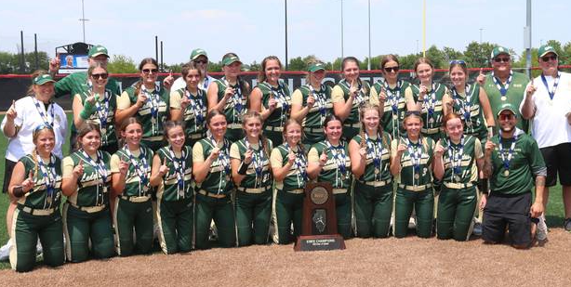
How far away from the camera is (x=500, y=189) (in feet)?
19.6

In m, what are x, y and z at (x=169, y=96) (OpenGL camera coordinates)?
(-1.12, 0.46, -6.21)

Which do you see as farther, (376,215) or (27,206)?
(376,215)

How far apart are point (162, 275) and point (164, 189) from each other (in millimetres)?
885

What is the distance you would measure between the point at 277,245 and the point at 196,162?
111cm

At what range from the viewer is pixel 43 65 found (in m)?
41.5

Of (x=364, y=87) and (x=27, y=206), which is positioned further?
(x=364, y=87)

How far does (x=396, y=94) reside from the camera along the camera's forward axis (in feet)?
21.0

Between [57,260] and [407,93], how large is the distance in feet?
11.8

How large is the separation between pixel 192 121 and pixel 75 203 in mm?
1368

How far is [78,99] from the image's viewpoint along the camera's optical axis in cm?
592

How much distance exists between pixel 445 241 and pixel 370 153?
43.8 inches

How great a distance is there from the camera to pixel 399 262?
17.6ft

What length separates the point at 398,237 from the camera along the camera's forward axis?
6241 mm

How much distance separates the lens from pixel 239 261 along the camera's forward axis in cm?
550

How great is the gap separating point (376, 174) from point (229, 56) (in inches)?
73.9

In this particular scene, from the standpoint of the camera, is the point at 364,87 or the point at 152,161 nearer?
the point at 152,161

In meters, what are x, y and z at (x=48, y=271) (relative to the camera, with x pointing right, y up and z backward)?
(-1.94, -1.05, -5.27)

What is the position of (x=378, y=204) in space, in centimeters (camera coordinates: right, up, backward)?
(90, -59, -618)

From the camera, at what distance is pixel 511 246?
5.85m

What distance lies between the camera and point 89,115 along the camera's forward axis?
5.85 metres
